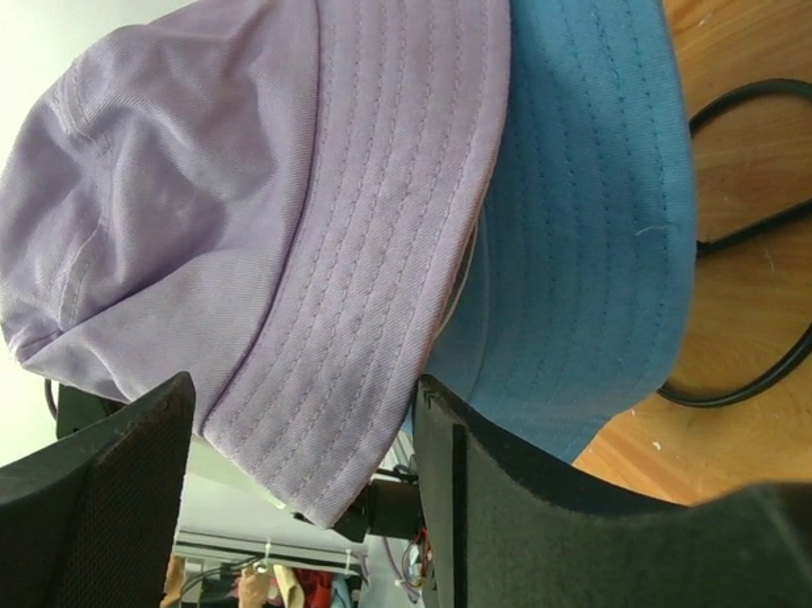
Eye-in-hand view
Query: An arm moving in from the image's right side grabs the first object it reaches horizontally. Which is it, the blue hat @ 577,238 or the lavender brim @ 354,302?
Result: the blue hat
Query: From the camera's view, to catch the lavender brim @ 354,302 before it topples sideways into the blue hat @ 577,238, put the support on its left or right side?
Result: right
